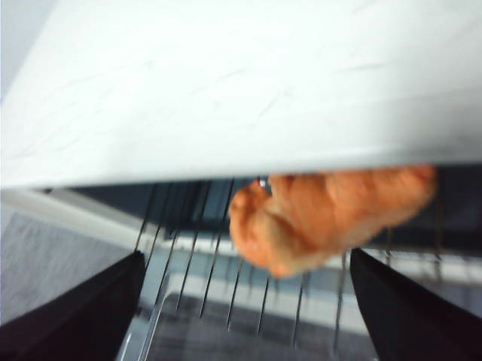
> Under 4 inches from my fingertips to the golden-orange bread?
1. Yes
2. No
1
